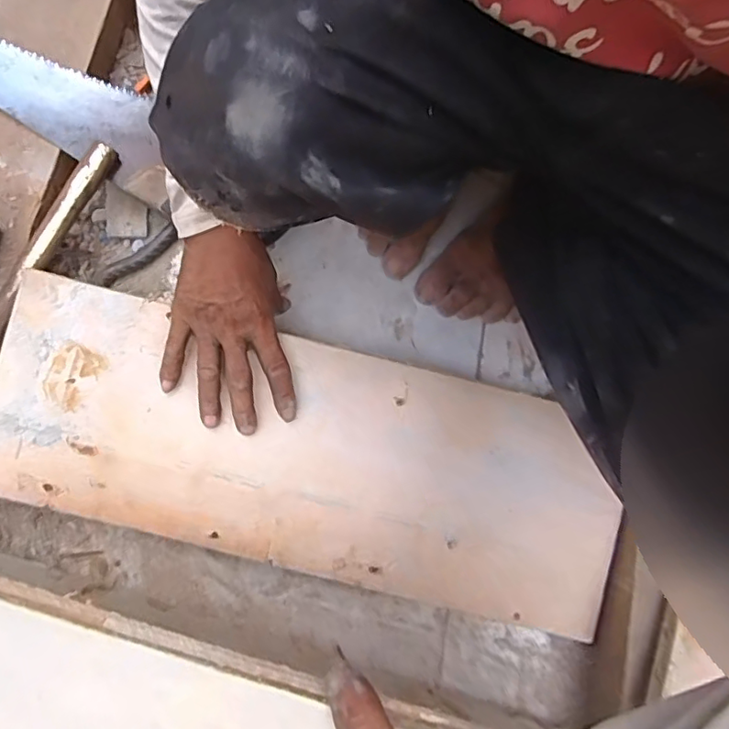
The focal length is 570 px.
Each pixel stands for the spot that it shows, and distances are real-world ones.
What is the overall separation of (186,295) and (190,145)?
0.24m

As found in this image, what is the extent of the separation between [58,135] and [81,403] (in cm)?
26.8

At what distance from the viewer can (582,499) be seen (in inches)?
22.46

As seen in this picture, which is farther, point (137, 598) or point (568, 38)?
point (137, 598)

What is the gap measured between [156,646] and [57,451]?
0.791 feet

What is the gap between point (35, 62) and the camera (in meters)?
0.48

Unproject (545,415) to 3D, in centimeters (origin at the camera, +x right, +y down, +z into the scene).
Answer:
(15.3, 3.8, 55.1)

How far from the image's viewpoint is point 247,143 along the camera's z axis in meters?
0.22

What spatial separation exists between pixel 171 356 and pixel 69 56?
33.7cm

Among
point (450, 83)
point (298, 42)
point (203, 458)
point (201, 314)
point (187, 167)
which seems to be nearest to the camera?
point (298, 42)

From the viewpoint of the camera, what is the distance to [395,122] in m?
0.27

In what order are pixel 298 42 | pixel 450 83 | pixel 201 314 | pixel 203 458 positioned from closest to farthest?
pixel 298 42 → pixel 450 83 → pixel 201 314 → pixel 203 458

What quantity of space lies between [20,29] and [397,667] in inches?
28.55

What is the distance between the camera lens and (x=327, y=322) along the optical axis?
1.956 feet

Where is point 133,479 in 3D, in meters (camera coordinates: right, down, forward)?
(-0.210, 0.099, 0.504)

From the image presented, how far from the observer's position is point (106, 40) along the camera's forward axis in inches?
20.80

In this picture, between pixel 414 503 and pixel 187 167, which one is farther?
pixel 414 503

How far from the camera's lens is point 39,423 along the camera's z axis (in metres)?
0.48

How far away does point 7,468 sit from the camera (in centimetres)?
47.9

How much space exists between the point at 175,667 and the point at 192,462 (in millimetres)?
213

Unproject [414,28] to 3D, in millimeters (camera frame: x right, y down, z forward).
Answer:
(25, -169, 269)

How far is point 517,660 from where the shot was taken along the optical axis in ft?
1.98

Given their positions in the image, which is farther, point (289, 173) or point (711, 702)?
point (711, 702)
